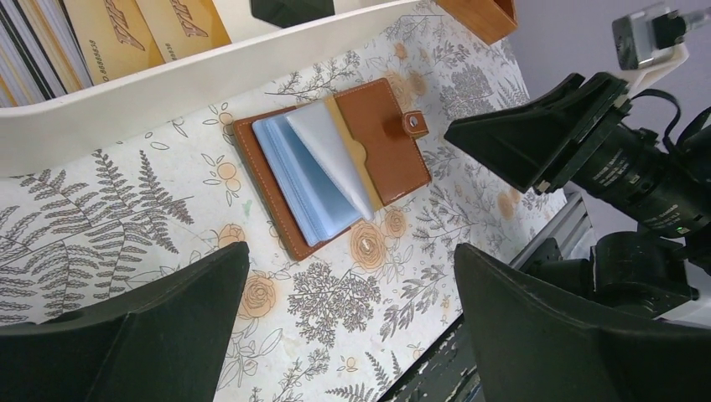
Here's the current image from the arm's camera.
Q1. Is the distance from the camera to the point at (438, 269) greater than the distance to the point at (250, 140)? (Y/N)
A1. Y

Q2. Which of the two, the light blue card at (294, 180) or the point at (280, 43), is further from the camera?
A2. light blue card at (294, 180)

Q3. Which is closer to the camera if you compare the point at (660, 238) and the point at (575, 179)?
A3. point at (575, 179)

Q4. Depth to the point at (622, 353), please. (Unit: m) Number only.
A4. 0.057

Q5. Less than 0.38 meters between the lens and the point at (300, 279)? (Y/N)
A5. Y

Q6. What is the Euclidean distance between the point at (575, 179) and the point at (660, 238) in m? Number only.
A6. 0.171

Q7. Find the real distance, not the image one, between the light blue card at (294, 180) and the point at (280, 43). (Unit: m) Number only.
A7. 0.094

